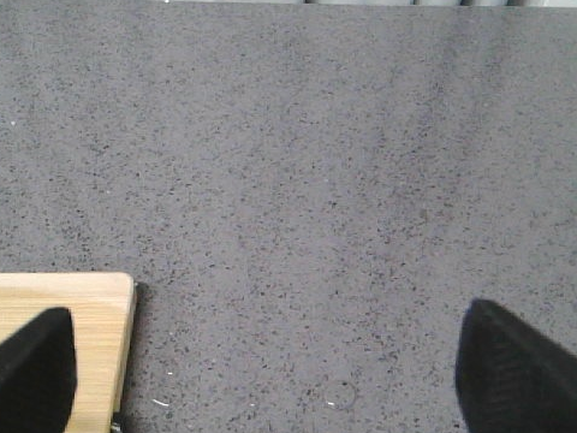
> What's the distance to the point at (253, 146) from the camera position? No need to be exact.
Maybe 45cm.
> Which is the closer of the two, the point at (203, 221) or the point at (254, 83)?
It's the point at (203, 221).
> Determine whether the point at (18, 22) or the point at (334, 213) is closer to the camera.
The point at (334, 213), by the look of it.
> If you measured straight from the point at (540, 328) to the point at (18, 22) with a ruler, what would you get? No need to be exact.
It comes to 51cm.
